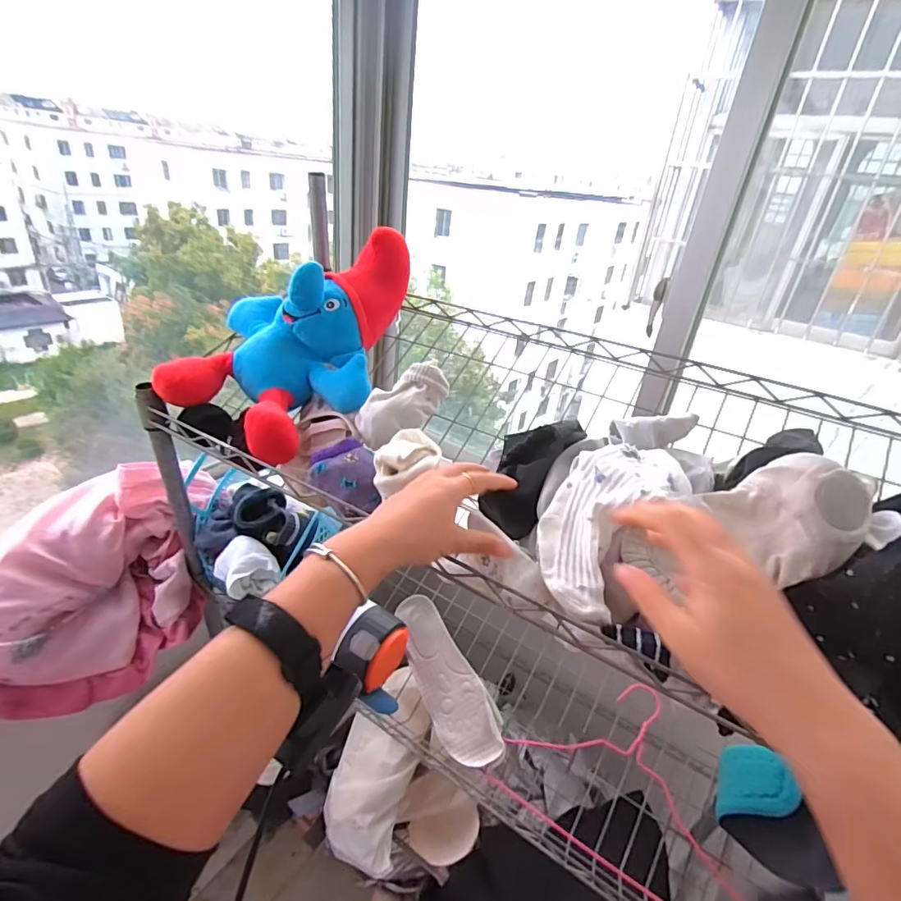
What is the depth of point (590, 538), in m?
0.404
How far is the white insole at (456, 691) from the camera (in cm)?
71.6
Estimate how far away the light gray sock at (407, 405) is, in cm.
60.9
